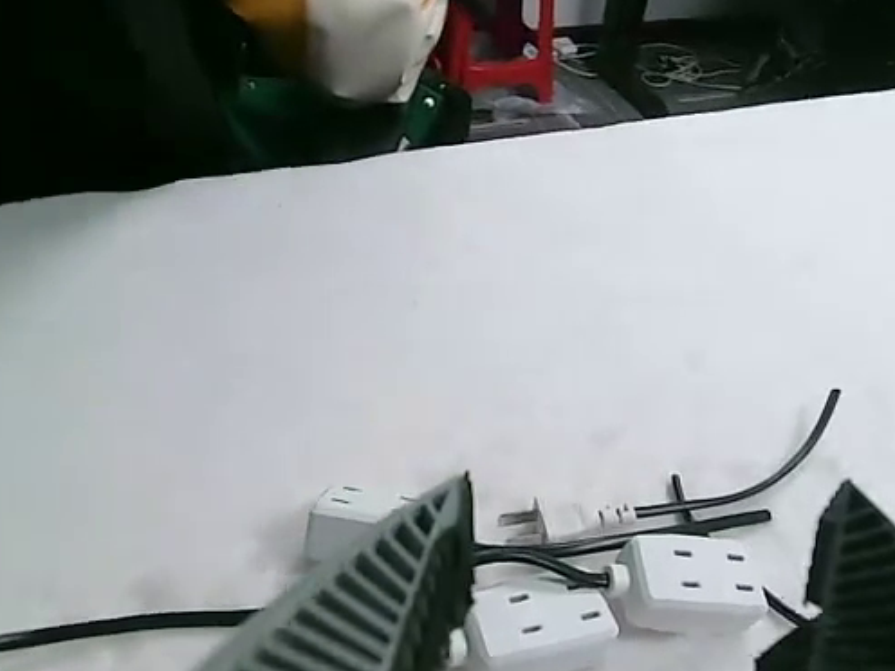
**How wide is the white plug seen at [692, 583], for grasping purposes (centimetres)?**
~3.3 centimetres

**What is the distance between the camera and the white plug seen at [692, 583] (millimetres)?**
~280 millimetres

